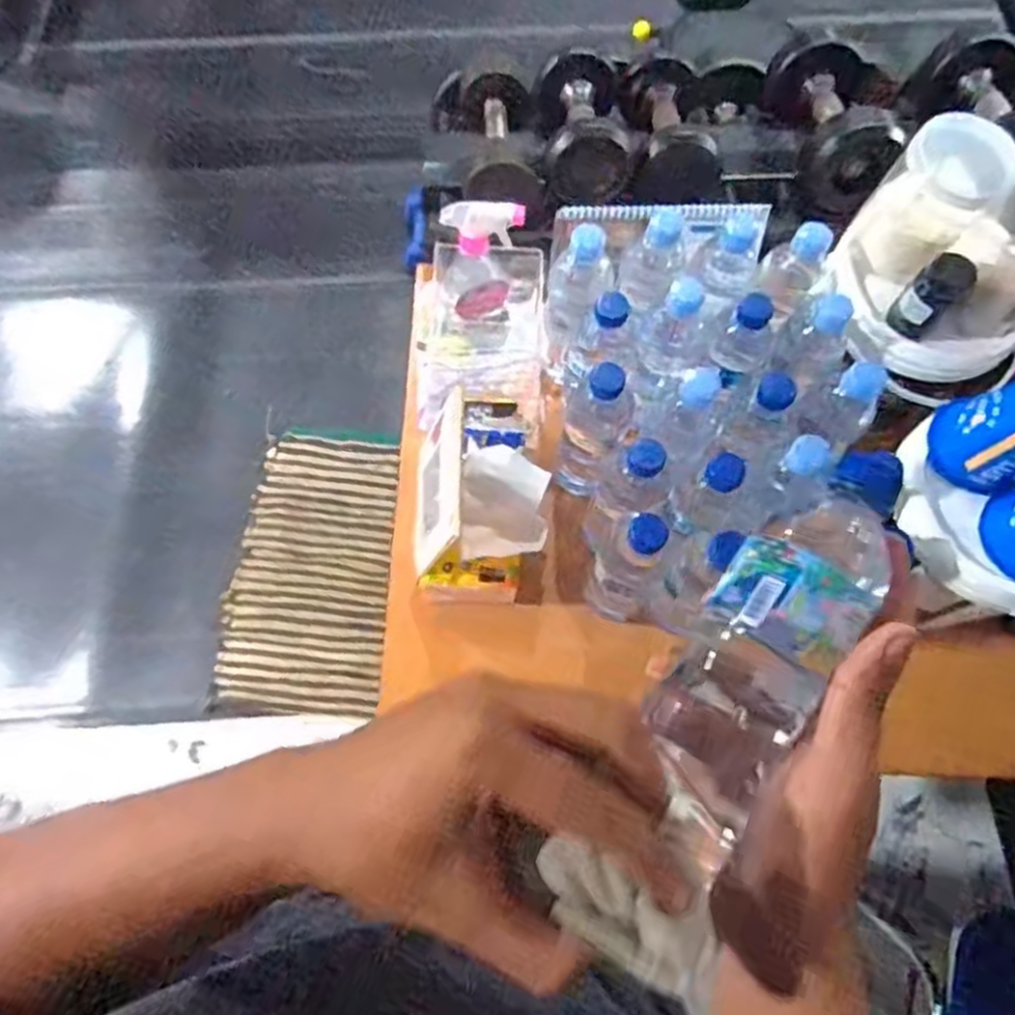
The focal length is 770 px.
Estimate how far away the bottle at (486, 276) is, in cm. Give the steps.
Opposite edges: (495, 202), (476, 347)
Physical size ≈ 17.2 cm
Apparent size = √((495 − 476)² + (347 − 202)²) = 146 px
Distance from the camera = focal length × physical size / apparent size = 770 × 17.2 / 146 = 90.7 cm
